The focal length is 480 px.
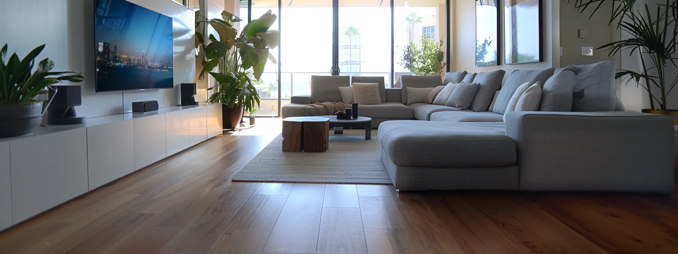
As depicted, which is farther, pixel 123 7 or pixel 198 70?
pixel 198 70

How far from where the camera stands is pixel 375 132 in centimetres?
614

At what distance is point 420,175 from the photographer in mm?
2701

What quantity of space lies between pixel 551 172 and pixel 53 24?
3.09 metres

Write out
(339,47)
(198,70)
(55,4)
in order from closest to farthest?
(55,4), (198,70), (339,47)

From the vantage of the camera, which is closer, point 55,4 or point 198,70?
point 55,4

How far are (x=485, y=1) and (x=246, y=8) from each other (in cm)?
414

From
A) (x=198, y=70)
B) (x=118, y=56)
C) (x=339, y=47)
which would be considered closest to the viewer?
(x=118, y=56)

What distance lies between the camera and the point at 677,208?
2447 millimetres

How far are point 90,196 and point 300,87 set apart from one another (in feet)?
21.6

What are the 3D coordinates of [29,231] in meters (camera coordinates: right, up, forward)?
(-1.33, -0.45, 2.06)

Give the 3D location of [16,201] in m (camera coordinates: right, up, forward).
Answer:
(-1.42, -0.33, 2.11)

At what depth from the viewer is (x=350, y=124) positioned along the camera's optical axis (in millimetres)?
5113

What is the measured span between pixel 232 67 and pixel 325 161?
3253 mm

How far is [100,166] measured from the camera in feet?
9.37

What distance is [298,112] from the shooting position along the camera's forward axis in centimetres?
622

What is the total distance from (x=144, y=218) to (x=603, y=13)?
4.71 metres

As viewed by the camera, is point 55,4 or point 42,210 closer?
point 42,210

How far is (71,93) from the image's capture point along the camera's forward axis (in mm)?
2896

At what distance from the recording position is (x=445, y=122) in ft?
12.2

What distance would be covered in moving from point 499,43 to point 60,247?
5.86 m

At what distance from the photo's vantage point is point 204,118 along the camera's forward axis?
17.1 ft

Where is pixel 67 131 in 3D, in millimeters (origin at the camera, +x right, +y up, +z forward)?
(-1431, -23, 2520)
